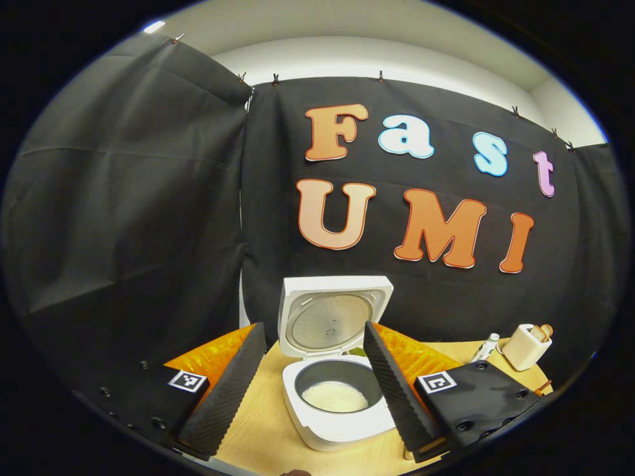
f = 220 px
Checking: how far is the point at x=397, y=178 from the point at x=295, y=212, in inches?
20.3
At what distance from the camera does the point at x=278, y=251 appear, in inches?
42.9
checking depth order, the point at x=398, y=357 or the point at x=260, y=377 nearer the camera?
point at x=398, y=357
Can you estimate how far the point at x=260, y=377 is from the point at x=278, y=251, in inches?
28.0
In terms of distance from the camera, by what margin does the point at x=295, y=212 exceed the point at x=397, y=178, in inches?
8.5
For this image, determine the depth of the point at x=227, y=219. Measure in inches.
38.5
